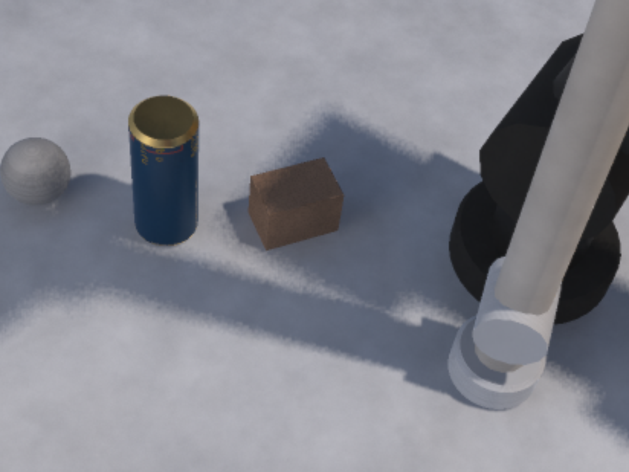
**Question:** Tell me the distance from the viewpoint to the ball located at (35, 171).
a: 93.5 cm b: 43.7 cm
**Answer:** a: 93.5 cm

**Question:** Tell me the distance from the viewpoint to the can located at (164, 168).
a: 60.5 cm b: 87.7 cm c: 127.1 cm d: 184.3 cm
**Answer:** b: 87.7 cm

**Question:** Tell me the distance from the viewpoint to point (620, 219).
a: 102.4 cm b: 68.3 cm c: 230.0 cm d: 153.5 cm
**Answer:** a: 102.4 cm

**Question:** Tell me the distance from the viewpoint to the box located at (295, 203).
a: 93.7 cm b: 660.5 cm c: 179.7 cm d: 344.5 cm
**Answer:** a: 93.7 cm

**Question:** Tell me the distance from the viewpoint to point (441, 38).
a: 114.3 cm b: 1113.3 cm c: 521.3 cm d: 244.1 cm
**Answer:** a: 114.3 cm

